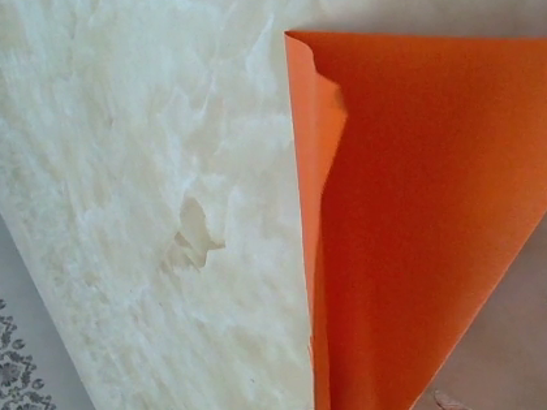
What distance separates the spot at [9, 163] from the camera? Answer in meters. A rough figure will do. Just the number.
0.50
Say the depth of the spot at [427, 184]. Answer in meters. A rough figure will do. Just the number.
0.10
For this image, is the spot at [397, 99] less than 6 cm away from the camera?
No.
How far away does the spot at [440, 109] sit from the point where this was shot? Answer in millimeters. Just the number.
95
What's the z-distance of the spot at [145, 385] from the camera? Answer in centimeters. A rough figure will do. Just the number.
39
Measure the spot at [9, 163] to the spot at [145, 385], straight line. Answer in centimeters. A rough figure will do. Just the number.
26
